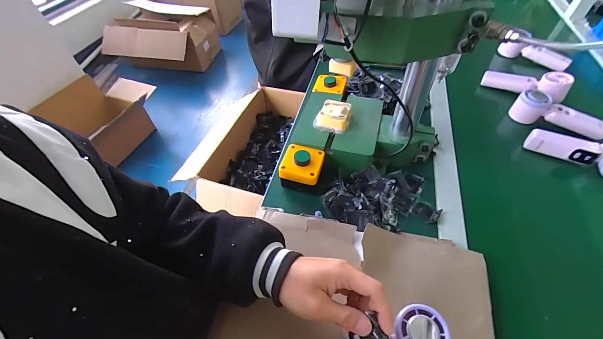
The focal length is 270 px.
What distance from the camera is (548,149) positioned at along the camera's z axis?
1.668 feet

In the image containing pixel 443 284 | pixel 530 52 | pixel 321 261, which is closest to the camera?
pixel 321 261

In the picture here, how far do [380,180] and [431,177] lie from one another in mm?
99

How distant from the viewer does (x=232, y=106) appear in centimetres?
175.4

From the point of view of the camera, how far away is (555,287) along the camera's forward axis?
1.744 ft

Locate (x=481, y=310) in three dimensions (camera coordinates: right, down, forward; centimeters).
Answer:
(23.2, 18.2, 34.8)

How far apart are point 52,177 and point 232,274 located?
0.190 metres

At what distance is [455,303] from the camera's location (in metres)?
0.360

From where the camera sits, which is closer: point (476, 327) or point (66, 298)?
point (66, 298)

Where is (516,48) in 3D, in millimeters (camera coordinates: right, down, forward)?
(571, -322, 717)

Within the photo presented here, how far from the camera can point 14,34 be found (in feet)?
4.630

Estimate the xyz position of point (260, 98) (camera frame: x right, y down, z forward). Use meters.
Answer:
(-0.152, -0.262, 1.000)

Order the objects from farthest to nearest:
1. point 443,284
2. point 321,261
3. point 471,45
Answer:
point 443,284, point 471,45, point 321,261

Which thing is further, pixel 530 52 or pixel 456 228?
pixel 530 52

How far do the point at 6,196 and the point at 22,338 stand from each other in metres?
0.094

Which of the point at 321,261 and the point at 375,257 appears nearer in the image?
the point at 321,261

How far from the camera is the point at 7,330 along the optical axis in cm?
17.0

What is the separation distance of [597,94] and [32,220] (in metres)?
1.159

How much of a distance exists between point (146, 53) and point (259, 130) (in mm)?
1583

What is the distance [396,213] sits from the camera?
1.479 ft

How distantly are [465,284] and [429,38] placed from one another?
0.323 meters

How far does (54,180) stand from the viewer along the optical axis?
0.728 feet

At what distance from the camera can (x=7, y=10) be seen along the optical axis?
1385mm
